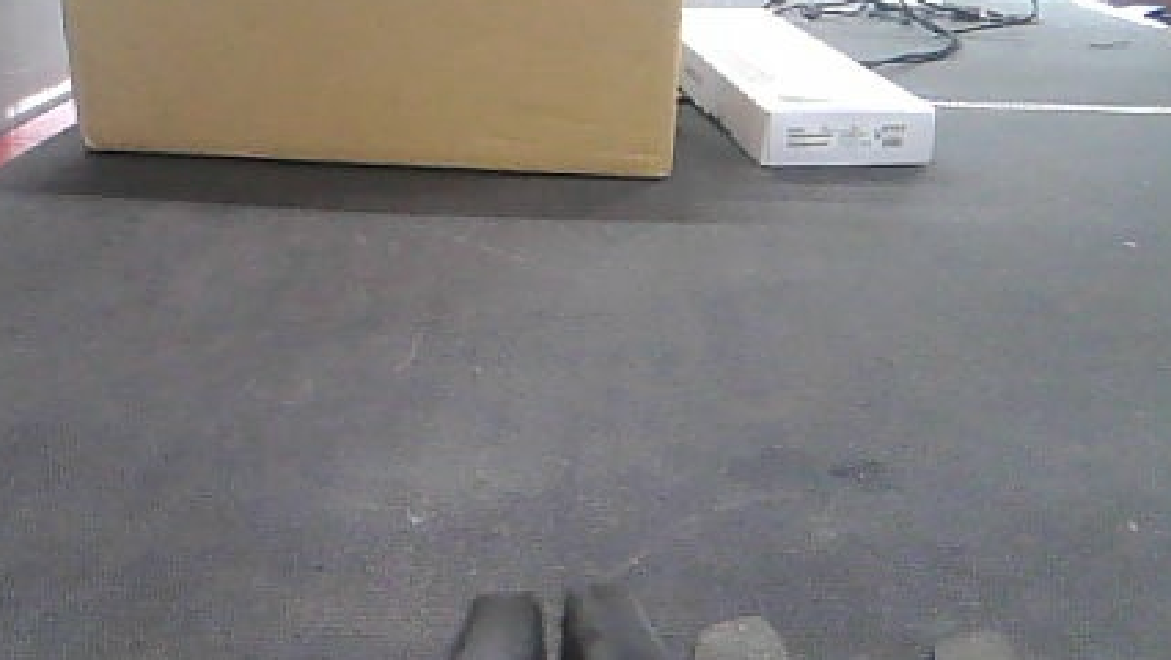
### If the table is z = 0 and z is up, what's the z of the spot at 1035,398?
Its height is 0.000 m.

